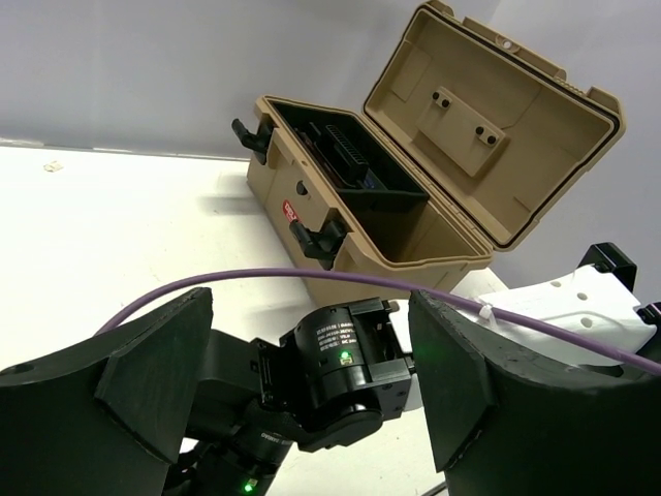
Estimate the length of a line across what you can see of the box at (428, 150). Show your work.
Real span ≈ 49.4 cm
Opposite edges: (279, 237), (564, 72)
Span in pixels = sqrt((564 - 279)^2 + (237 - 72)^2) = 329 px
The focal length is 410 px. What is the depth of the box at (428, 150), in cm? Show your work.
Distance from the camera = focal length * real span / span in pixels = 410 * 49.4 / 329 = 61.6 cm
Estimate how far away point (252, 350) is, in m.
0.271
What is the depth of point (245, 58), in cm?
77.0
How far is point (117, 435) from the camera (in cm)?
8.3
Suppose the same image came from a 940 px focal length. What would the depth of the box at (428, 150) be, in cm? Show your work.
Distance from the camera = focal length * real span / span in pixels = 940 * 49.4 / 329 = 141.1 cm
